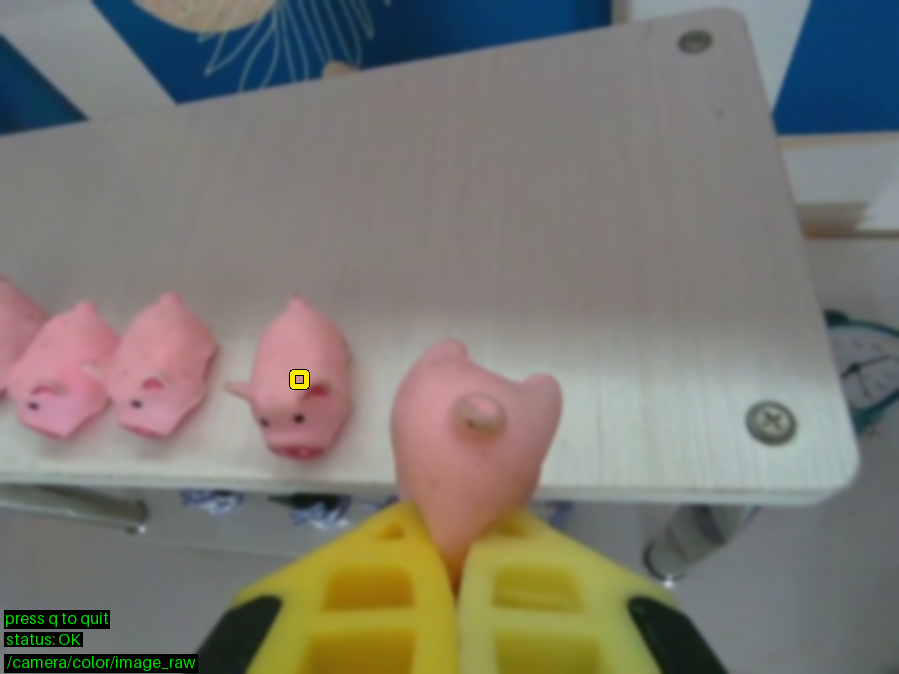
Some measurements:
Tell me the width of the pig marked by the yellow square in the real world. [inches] Something like 1.4 in.
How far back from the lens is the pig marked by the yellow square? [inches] I'd say 6.4 in.
